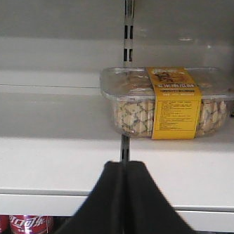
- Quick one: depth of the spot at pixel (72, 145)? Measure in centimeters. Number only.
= 57.5
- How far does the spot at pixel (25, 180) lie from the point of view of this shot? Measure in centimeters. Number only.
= 49.0
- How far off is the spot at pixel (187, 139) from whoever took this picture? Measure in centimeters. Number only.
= 58.7
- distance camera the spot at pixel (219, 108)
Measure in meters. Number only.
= 0.561
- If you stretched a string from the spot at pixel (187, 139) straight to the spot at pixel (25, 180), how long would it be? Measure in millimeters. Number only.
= 271
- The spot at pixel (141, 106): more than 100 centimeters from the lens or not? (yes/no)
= no
